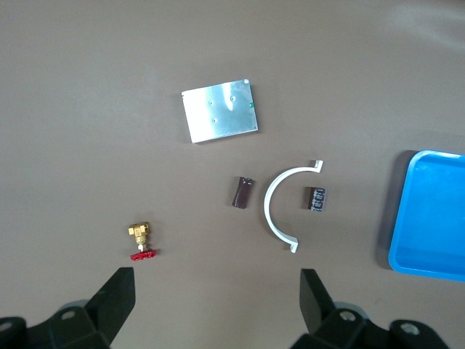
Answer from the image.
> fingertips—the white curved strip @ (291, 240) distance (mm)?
About 445 mm.
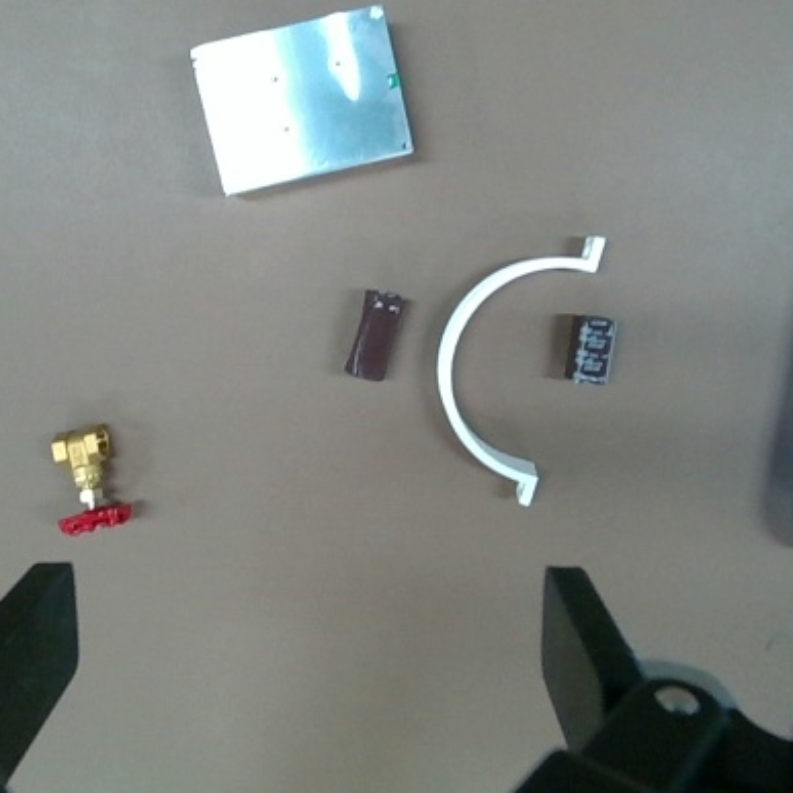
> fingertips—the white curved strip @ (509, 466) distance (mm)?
About 428 mm.
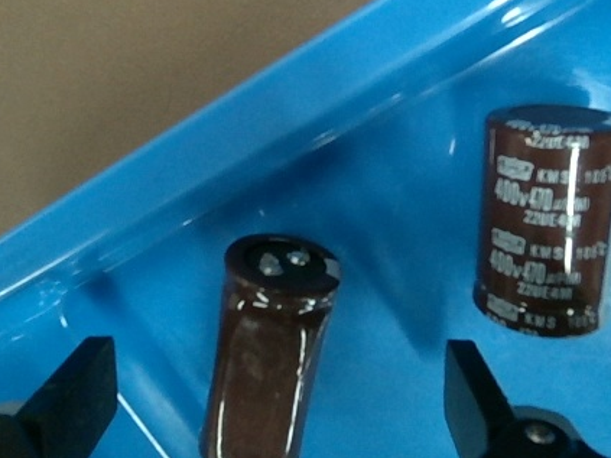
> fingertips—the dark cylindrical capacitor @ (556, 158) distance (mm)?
About 101 mm.
